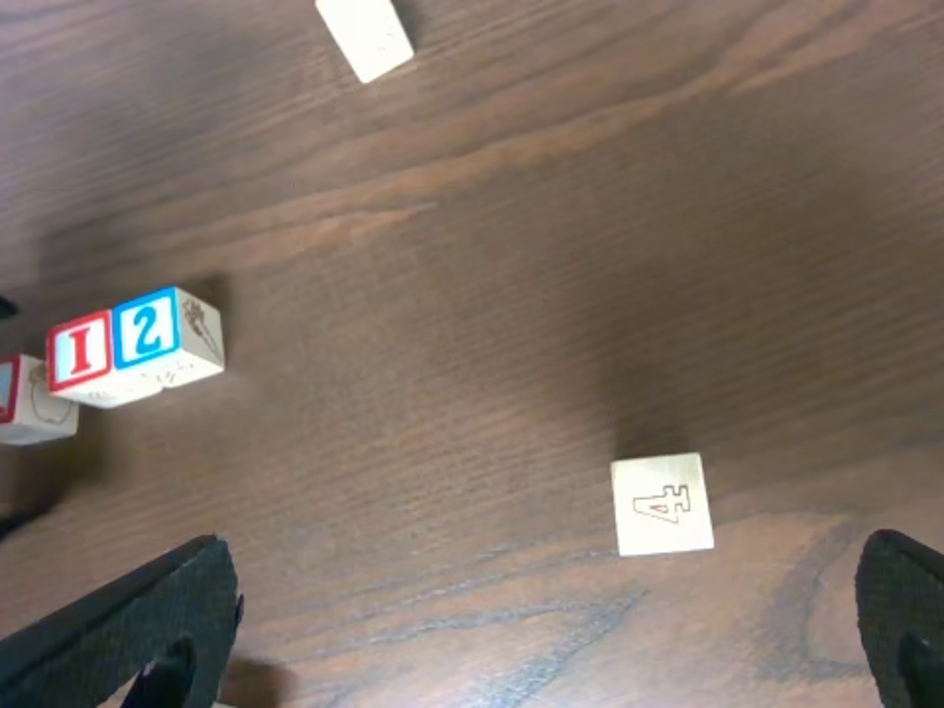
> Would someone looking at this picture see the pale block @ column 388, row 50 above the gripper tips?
Yes
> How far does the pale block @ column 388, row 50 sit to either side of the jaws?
Left 0.073 m
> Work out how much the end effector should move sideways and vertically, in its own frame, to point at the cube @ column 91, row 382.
Left 0.180 m and down 0.046 m
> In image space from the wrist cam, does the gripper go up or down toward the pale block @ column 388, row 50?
Up
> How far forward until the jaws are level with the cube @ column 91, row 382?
0.153 m
